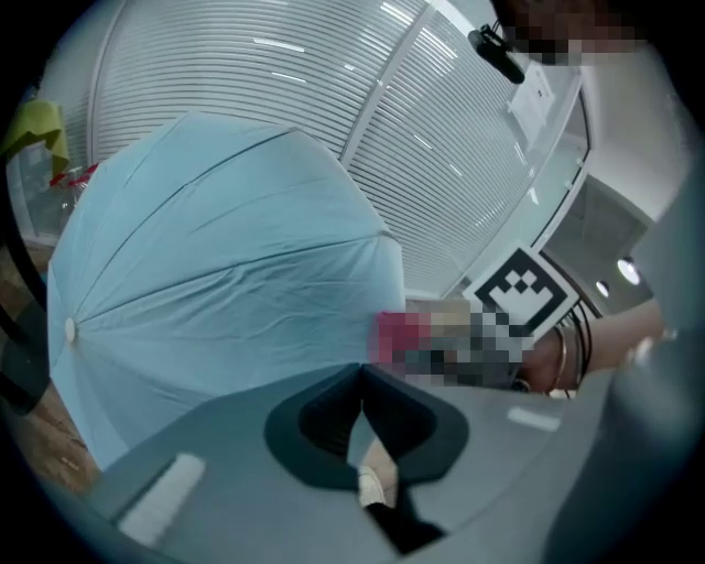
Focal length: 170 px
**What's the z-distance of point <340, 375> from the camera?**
8.7 centimetres

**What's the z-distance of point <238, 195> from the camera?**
14.6 centimetres

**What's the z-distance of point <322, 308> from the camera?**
17.4 centimetres

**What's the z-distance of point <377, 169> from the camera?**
57.4 centimetres

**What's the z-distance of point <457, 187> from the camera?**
69.8 centimetres

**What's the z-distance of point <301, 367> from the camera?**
14.8 centimetres

